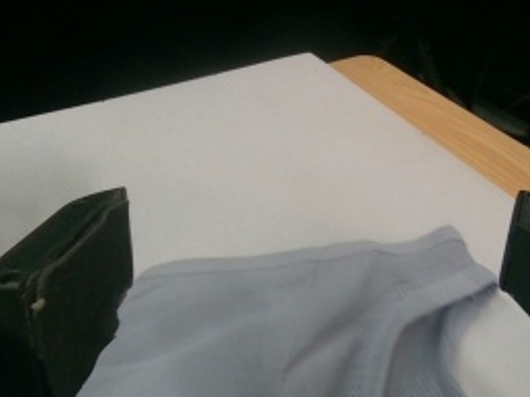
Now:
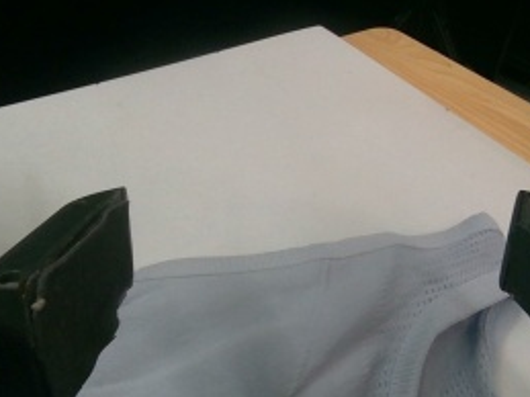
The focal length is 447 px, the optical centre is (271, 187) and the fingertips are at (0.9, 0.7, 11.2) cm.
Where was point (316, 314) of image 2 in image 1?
[303, 306]
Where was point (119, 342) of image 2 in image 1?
[124, 336]
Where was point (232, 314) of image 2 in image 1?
[230, 306]
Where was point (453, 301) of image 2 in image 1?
[419, 299]
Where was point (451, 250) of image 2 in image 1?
[419, 256]
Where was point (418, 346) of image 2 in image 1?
[389, 335]
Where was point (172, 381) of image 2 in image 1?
[178, 362]
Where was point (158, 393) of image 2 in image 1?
[167, 372]
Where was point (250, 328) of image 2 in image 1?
[246, 317]
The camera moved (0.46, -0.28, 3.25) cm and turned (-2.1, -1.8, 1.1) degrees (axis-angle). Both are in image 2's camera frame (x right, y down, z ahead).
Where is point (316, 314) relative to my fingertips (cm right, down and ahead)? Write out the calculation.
In image 1: (303, 306)
Lens distortion: small
Without the rotation = (303, 306) rotated by (2.1, 1.8, -1.1) degrees = (319, 288)
Shift in y = 288 - 314 = -26 px
Pixels from centre = 288 - 187 = 101 px
Depth = (focal length · move down - pixels from centre · move ahead) / shift = (447 · (-0.28) - 101 · 3.25) / (-26) = (-125.16 - 328.25) / (-26) = -453.41 / (-26) = 17.4 cm
Right of the camera = (x - centre x) · depth / focal length = (316 - 271) · 17.4 / 447 = 1.8 cm
Down from the camera = (y - centre y) · depth / focal length = (314 - 187) · 17.4 / 447 = 4.9 cm
From the fingertips = (right, down, depth) - fingertips = (1.8, 4.9, 17.4) - (0.9, 0.7, 11.2) = (0.9, 4.2, 6.2) cm
Between the fingers? no
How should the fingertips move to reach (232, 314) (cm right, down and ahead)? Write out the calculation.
In image 1: (230, 306)
Lens distortion: small
Without the rotation = (230, 306) rotated by (2.1, 1.8, -1.1) degrees = (247, 289)
Shift in y = 289 - 314 = -25 px
Pixels from centre = 289 - 187 = 102 px
Depth = (focal length · move down - pixels from centre · move ahead) / shift = (447 · (-0.28) - 102 · 3.25) / (-25) = (-125.16 - 331.5) / (-25) = -456.66 / (-25) = 18.3 cm
Right of the camera = (x - centre x) · depth / focal length = (232 - 271) · 18.3 / 447 = -1.6 cm
Down from the camera = (y - centre y) · depth / focal length = (314 - 187) · 18.3 / 447 = 5.2 cm
From the fingertips = (right, down, depth) - fingertips = (-1.6, 5.2, 18.3) - (0.9, 0.7, 11.2) = (-2.5, 4.5, 7.1) cm
Between the fingers? no
